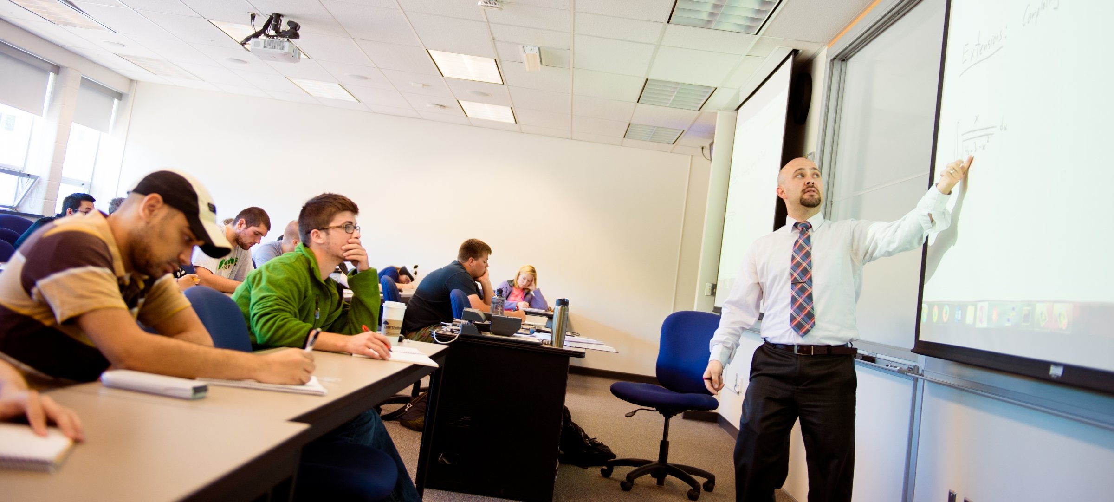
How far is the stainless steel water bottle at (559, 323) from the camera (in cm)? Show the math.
Edges: (562, 298), (557, 347)
Physical span ≈ 24.8 cm
Span in the image = √((562 - 557)² + (347 - 298)²) = 49 px
Focal length ≈ 610 px
Depth = focal length × physical span / span in the image = 610 × 24.8 / 49 = 308.7 cm
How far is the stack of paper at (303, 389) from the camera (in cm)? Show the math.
Edges: (197, 379), (326, 389)
Physical span ≈ 27.2 cm
Span in the image = √((326 - 197)² + (389 - 379)²) = 129 px
Depth = focal length × physical span / span in the image = 610 × 27.2 / 129 = 128.6 cm
